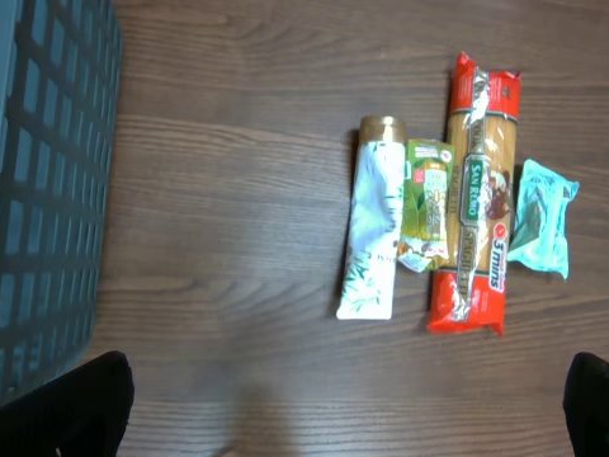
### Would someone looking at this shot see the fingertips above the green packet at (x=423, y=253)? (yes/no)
No.

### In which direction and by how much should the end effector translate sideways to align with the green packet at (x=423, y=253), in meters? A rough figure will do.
0.08 meters right, approximately.

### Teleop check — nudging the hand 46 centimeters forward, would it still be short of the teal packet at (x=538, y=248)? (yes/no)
no

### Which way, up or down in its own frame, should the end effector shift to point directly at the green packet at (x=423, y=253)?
Go down.

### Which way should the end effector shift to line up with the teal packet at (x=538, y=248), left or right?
Pretty sure it's right.

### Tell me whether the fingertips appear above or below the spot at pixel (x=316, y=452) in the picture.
In the picture, the fingertips are above the spot at pixel (x=316, y=452).

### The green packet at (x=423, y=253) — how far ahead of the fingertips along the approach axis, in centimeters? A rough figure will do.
The green packet at (x=423, y=253) is 30 centimeters ahead.

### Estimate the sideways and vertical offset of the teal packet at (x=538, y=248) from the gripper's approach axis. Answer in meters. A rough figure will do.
Move the gripper 0.22 meters right and 0.15 meters down.

